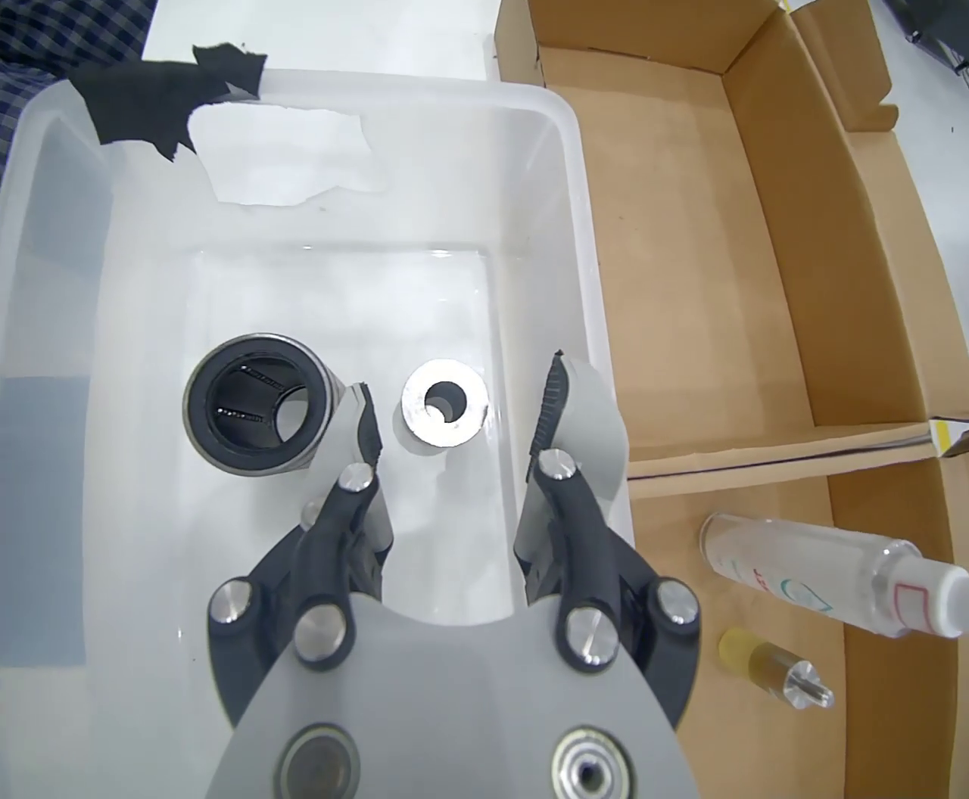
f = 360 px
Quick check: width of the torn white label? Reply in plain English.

To fit around the torn white label, the fingers should spread 2.7 in.

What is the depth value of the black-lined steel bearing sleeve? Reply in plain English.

The black-lined steel bearing sleeve has a depth from the camera of 6.4 in.

